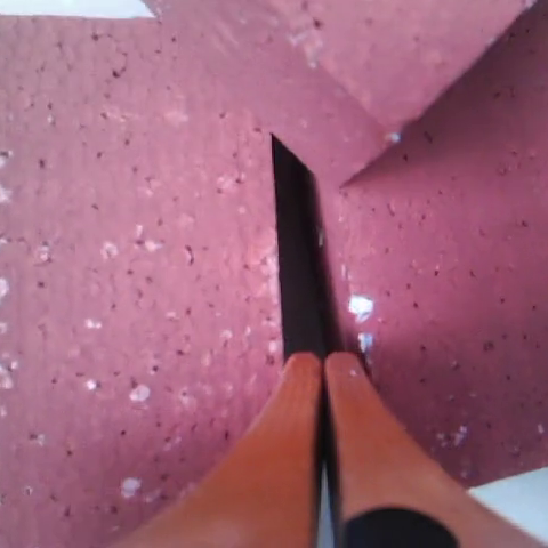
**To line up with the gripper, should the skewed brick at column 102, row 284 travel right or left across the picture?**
Right

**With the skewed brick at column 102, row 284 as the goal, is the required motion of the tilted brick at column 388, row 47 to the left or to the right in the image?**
Left

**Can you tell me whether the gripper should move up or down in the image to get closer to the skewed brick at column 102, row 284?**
Up

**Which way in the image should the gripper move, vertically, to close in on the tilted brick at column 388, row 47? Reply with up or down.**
Up

